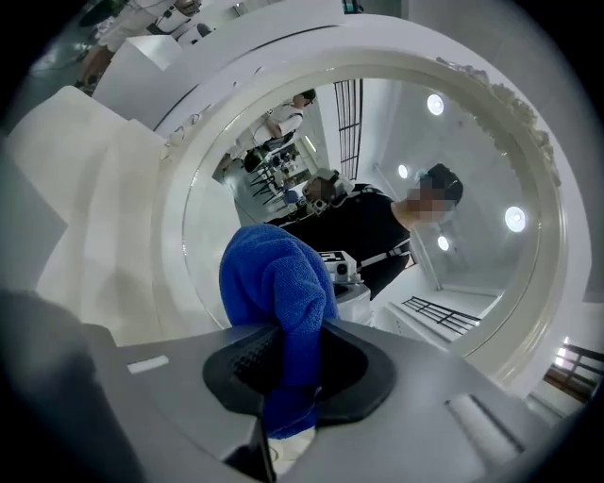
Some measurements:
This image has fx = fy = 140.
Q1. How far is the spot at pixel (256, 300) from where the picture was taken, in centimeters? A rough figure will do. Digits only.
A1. 10

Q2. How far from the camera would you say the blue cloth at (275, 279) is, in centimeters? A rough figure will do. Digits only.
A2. 9

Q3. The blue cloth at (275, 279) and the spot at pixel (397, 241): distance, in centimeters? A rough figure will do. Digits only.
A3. 65

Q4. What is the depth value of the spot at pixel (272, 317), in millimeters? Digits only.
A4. 95

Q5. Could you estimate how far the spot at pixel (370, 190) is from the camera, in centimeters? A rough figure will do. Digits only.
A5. 62

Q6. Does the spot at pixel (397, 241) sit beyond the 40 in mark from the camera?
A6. No

